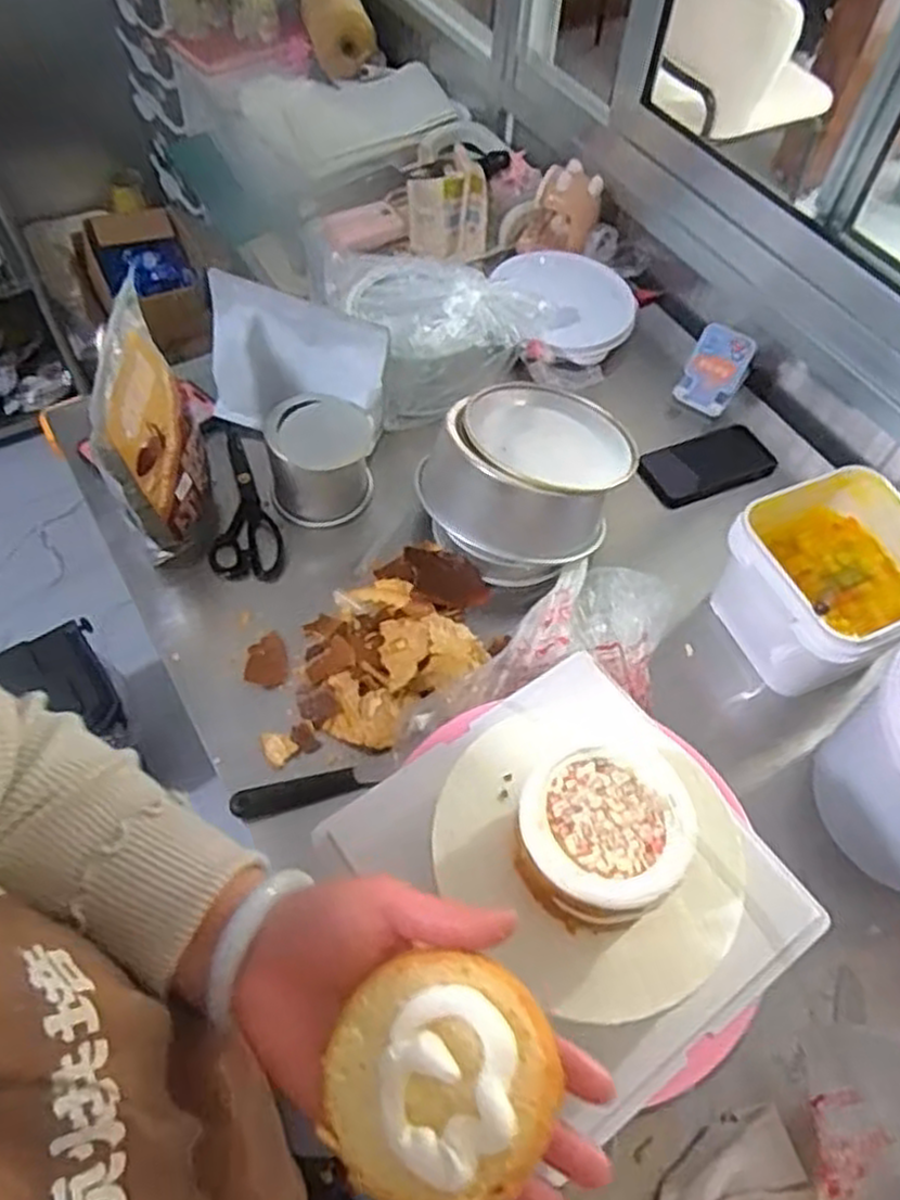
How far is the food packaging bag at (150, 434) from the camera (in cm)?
78.6
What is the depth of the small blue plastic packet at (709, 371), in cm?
99.6
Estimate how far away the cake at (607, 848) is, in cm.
49.6
